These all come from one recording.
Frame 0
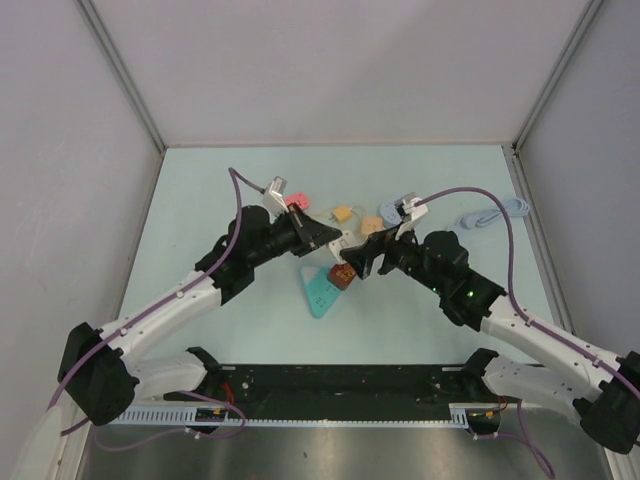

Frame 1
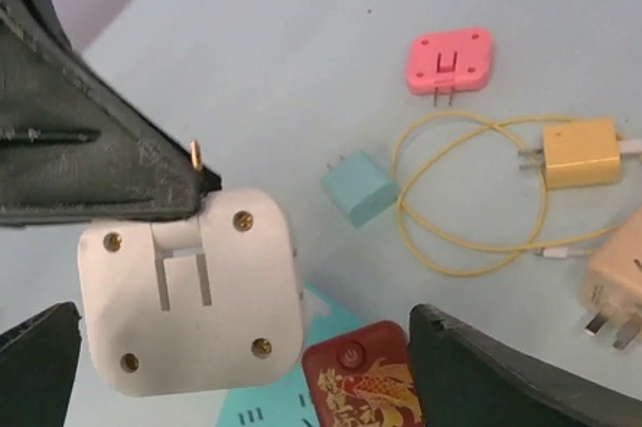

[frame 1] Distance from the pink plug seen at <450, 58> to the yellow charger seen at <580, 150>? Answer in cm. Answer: 13.9 cm.
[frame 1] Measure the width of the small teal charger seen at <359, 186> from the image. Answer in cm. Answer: 4.2 cm.
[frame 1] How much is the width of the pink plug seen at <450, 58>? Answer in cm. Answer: 6.5 cm.
